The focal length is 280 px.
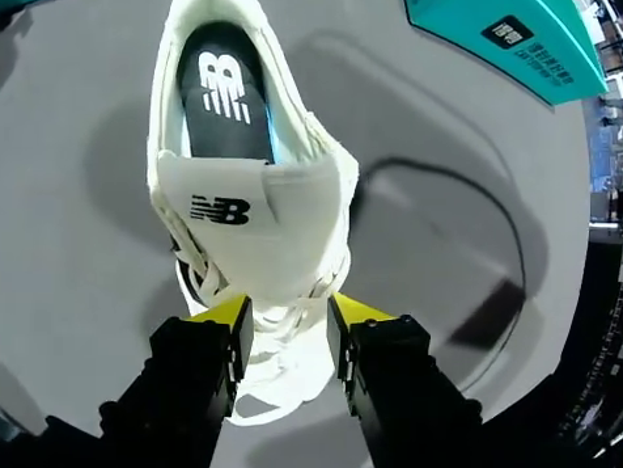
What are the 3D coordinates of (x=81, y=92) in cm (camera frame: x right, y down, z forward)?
(-20.5, -11.9, 16.0)

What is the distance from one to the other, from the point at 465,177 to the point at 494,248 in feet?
0.344

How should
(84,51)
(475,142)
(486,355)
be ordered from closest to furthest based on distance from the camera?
(84,51) → (475,142) → (486,355)

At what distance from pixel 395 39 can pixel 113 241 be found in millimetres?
338

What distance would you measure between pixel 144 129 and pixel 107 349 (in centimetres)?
20.4

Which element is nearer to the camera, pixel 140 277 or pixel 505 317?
pixel 140 277

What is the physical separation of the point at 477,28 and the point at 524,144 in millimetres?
188

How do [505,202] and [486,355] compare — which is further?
[486,355]

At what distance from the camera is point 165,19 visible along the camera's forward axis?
172 millimetres

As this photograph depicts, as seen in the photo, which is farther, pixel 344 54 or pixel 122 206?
pixel 344 54

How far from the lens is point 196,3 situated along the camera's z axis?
0.094 meters

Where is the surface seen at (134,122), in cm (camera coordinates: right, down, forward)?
(-14.5, -8.8, 18.1)

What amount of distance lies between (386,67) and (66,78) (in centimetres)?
32.1

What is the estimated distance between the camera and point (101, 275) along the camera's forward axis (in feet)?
0.611

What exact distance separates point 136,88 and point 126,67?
0.027m

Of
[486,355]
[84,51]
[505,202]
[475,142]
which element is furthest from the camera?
[486,355]

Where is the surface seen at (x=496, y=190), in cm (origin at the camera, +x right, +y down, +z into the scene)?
(23.4, -4.5, 29.1)

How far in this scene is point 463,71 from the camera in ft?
0.864

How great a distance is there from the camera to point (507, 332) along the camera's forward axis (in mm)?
334

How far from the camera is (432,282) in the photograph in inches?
10.74

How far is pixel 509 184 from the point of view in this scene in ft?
0.981

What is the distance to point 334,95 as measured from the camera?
223 millimetres

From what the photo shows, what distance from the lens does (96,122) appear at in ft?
0.557
